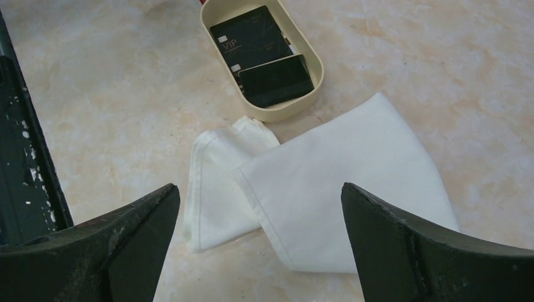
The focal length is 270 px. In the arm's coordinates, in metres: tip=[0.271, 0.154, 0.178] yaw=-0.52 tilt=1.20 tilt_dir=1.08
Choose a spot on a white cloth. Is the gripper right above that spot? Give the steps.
White cloth: at (362, 150)
Spot straight below the gripper: (268, 216)
Error right in the image ≈ 0.101 m
Error up in the image ≈ 0.069 m
Image right, in the arm's axes = (cos(yaw), sin(yaw)) = (cos(-0.52), sin(-0.52)) = (0.868, -0.497)
Image up, in the arm's axes = (-sin(yaw), cos(yaw)) = (0.497, 0.868)
Move = error right * image right + error up * image up = 0.101 * (0.868, -0.497) + 0.069 * (0.497, 0.868) = (0.122, 0.010) m
New position = tip + move = (0.271, 0.154) + (0.122, 0.010) = (0.393, 0.164) m
Distance to move = sqrt(0.122^2 + 0.010^2) = 0.122 m
Lined up (within 0.02 m)? 0.122 >= 0.02, so no
